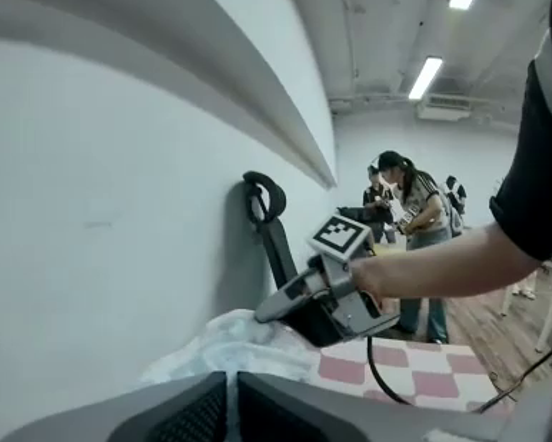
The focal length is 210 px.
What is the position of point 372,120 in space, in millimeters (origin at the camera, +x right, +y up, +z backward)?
(2069, 2141, -4512)

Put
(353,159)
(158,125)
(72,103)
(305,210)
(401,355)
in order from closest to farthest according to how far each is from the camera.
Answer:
(72,103) → (401,355) → (158,125) → (305,210) → (353,159)

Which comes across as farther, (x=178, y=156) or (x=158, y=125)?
(x=178, y=156)

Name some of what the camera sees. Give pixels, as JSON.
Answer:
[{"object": "bunched towel", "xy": [222, 344]}]

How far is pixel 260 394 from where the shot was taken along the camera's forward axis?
0.07 metres

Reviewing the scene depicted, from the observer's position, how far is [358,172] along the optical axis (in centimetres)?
456.3

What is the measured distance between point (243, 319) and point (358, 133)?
510.3cm

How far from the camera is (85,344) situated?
0.697 feet

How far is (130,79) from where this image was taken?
1.119 ft

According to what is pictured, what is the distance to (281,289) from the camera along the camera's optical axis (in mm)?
285

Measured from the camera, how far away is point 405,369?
1.069ft

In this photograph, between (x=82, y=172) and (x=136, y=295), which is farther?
(x=136, y=295)

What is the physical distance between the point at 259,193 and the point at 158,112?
43.5 cm

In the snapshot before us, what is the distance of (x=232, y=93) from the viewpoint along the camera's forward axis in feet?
2.41

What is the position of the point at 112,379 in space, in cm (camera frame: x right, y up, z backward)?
(-27.7, -27.0, -23.7)

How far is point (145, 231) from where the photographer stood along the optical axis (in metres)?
0.37

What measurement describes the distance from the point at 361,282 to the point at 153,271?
370 millimetres

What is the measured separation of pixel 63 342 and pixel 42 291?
0.283 ft
